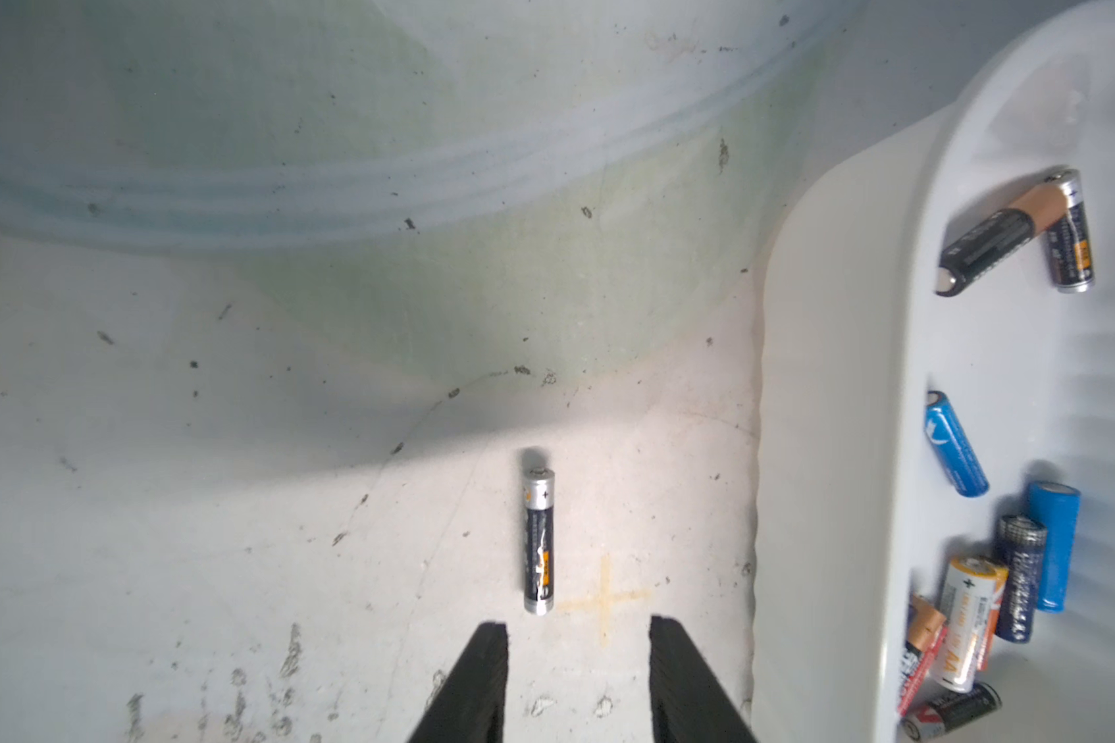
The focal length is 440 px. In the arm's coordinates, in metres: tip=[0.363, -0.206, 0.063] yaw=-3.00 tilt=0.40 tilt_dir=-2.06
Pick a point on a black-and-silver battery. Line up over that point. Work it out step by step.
Black-and-silver battery: pixel (536, 484)
Where the gripper would land: (547, 525)
Gap right in the image ≈ -0.003 m
Gap up in the image ≈ 0.013 m
Image right, in the arm's axes = (cos(yaw), sin(yaw)) = (cos(-3.00), sin(-3.00)) = (-0.990, -0.141)
Image up, in the arm's axes = (-sin(yaw), cos(yaw)) = (0.141, -0.990)
Move = gap right × image right + gap up × image up = -0.003 × (-0.990, -0.141) + 0.013 × (0.141, -0.990) = (0.005, -0.012) m
New position = tip + move = (0.363, -0.206) + (0.005, -0.012) = (0.368, -0.218) m
Length of the move = √(0.005² + (-0.012)²) = 0.013 m
Lined up before the move (within 0.02 m)? 0.013 < 0.02, so yes
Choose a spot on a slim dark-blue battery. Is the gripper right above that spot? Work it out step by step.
Slim dark-blue battery: pixel (944, 432)
Where the gripper would land: (547, 525)
Gap right in the image ≈ 0.146 m
Gap up in the image ≈ 0.019 m
Image right, in the arm's axes = (cos(yaw), sin(yaw)) = (cos(-3.00), sin(-3.00)) = (-0.990, -0.141)
Image up, in the arm's axes = (-sin(yaw), cos(yaw)) = (0.141, -0.990)
Move = gap right × image right + gap up × image up = 0.146 × (-0.990, -0.141) + 0.019 × (0.141, -0.990) = (-0.142, -0.039) m
New position = tip + move = (0.363, -0.206) + (-0.142, -0.039) = (0.221, -0.245) m
Length of the move = √((-0.142)² + (-0.039)²) = 0.147 m
Lined up (within 0.02 m)? 0.147 ≥ 0.02, so no
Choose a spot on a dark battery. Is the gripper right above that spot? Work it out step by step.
Dark battery: pixel (1019, 533)
Where the gripper would land: (547, 525)
Gap right in the image ≈ 0.187 m
Gap up in the image ≈ -0.023 m
Image right, in the arm's axes = (cos(yaw), sin(yaw)) = (cos(-3.00), sin(-3.00)) = (-0.990, -0.141)
Image up, in the arm's axes = (-sin(yaw), cos(yaw)) = (0.141, -0.990)
Move = gap right × image right + gap up × image up = 0.187 × (-0.990, -0.141) + (-0.023) × (0.141, -0.990) = (-0.188, -0.004) m
New position = tip + move = (0.363, -0.206) + (-0.188, -0.004) = (0.175, -0.210) m
Length of the move = √((-0.188)² + (-0.004)²) = 0.188 m
Lined up (within 0.02 m)? 0.188 ≥ 0.02, so no
